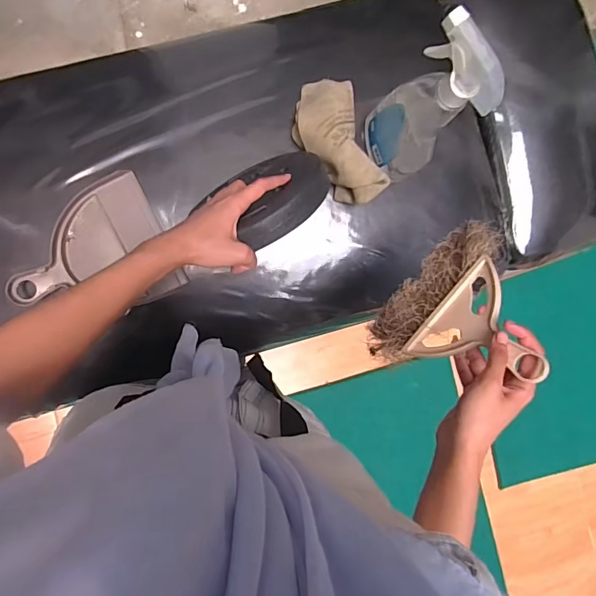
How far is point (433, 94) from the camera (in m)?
0.448
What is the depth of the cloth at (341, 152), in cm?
56.1
